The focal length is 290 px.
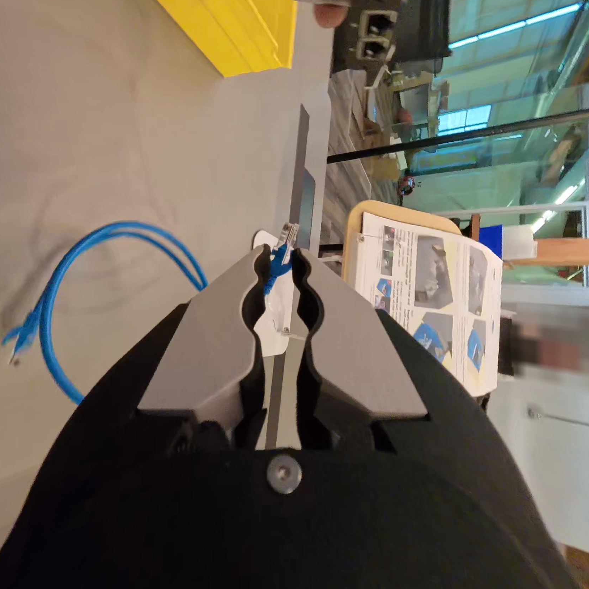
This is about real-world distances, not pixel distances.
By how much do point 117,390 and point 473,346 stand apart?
595mm

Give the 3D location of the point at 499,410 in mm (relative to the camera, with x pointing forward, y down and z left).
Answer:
(3928, 1484, -2645)

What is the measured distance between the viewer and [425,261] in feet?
1.629

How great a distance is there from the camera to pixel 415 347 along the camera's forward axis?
0.271ft

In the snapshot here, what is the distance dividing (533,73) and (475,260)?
6974mm

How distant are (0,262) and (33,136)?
10.2 centimetres

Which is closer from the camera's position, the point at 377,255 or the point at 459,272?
the point at 377,255

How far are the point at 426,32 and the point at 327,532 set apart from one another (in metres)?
1.504

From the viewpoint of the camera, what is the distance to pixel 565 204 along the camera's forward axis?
332.7cm

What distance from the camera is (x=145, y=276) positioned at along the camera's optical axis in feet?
1.004

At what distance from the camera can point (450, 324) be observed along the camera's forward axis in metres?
0.507

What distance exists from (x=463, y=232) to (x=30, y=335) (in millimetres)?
1985

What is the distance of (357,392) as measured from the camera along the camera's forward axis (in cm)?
7.0

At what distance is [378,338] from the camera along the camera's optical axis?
0.278 ft

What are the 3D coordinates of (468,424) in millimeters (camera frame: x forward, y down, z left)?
(65, 28, -37)

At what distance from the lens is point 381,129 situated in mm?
3771

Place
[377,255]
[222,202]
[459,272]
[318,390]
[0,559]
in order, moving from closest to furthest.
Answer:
[0,559] → [318,390] → [222,202] → [377,255] → [459,272]

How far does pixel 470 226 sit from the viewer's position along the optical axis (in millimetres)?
1589

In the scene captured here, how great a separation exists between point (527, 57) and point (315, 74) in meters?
6.775

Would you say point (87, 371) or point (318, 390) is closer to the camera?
point (318, 390)

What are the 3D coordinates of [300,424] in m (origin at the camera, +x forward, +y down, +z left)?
(0.664, 0.291, -0.011)

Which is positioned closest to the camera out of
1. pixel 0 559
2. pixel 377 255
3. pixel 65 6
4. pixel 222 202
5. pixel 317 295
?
pixel 0 559
